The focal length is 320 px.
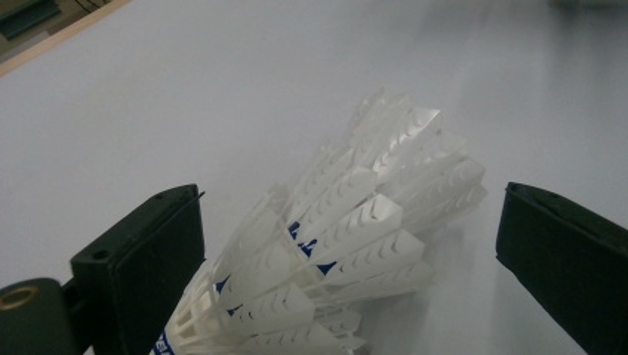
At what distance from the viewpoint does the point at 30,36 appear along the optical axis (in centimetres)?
114.1

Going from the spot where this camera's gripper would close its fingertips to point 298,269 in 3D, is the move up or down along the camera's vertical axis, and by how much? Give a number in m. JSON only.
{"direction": "down", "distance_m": 0.017}

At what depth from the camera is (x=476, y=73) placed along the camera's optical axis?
8.34 inches

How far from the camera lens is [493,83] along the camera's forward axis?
20.2cm

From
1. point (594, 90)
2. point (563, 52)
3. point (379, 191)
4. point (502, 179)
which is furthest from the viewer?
point (563, 52)

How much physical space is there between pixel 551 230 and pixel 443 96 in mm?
146

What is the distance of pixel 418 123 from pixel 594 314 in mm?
60

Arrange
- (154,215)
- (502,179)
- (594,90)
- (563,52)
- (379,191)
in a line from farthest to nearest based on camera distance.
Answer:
(563,52)
(594,90)
(502,179)
(379,191)
(154,215)

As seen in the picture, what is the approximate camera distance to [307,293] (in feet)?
0.28

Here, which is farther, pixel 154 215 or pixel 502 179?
pixel 502 179

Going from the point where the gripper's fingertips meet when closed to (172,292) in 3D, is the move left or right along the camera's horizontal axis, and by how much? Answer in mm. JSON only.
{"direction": "left", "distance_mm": 43}

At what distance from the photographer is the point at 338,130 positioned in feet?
0.65

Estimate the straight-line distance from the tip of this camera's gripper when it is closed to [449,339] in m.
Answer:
0.07

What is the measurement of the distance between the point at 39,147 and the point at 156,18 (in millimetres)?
191

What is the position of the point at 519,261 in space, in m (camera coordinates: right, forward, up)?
(0.055, 0.086, -0.023)

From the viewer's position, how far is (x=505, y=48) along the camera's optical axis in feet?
0.73

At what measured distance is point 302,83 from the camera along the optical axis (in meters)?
0.23

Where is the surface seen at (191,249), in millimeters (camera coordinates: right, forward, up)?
(-32, 83, -19)

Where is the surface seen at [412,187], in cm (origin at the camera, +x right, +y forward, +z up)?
(2.9, 9.5, -0.3)

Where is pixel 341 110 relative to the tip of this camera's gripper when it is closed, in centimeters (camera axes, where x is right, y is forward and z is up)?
(0.8, 9.5, 5.1)

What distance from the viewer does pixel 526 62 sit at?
0.21 metres

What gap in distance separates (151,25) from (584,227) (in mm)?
388

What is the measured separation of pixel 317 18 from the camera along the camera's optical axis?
292 mm

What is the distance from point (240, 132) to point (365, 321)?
0.448ft

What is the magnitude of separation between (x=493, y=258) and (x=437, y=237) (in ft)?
0.08

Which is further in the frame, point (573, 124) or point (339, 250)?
point (573, 124)

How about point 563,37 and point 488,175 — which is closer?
point 488,175
